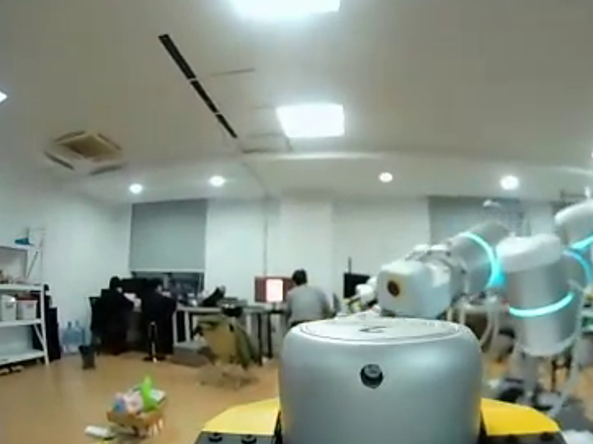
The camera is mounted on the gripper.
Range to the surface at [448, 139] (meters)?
3.41 meters
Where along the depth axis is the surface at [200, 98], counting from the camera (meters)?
2.84 meters
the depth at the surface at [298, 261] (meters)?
4.96 meters
